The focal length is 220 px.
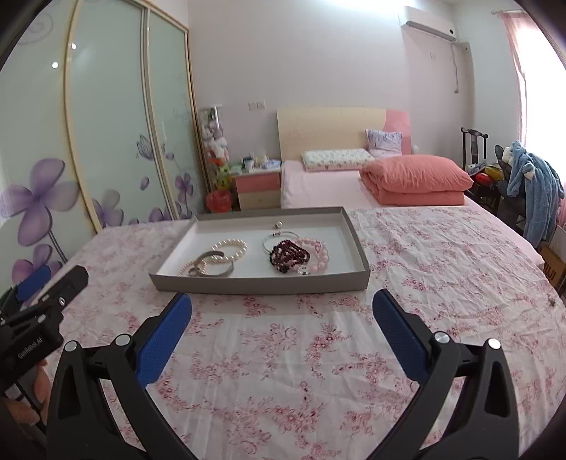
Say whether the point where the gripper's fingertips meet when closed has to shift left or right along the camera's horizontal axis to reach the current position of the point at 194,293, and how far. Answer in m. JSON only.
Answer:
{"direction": "left", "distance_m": 0.135}

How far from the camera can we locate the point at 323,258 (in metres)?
0.326

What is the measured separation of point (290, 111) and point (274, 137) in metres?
0.336

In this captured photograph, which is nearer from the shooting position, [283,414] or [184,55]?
[283,414]

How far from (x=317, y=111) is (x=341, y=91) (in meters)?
0.364

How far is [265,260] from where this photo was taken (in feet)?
1.169

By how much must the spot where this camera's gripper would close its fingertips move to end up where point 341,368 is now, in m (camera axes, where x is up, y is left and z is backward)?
(-0.104, -0.058, -0.054)

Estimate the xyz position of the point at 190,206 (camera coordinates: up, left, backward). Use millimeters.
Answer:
(223, 885, -1957)

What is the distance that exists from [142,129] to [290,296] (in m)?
1.591

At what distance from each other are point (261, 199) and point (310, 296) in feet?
6.241

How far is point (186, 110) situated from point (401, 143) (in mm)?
2314

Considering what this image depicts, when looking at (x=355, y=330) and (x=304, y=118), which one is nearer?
(x=355, y=330)

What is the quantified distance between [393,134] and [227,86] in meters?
1.831

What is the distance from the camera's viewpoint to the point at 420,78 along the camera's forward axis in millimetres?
1714

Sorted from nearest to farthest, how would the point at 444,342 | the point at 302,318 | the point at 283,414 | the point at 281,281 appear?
the point at 444,342 < the point at 283,414 < the point at 302,318 < the point at 281,281

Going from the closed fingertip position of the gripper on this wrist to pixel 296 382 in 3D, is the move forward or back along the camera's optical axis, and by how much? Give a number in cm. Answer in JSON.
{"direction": "forward", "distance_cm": 4.6}

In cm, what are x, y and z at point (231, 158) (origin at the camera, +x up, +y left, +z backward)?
(79.1, 56.4, -228.8)

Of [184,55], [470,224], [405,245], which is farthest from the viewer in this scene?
[184,55]

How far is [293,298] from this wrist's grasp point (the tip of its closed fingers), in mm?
160

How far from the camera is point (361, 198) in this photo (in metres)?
1.307

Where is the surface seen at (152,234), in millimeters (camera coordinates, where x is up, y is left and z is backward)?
(-11, 333, -486)

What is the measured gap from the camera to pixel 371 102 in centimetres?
194.3

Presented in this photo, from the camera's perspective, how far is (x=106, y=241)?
18.89 inches

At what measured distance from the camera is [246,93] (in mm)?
1946

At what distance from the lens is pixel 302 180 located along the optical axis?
1.658 metres

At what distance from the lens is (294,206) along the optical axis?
128.1 cm

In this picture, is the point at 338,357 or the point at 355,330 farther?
the point at 355,330
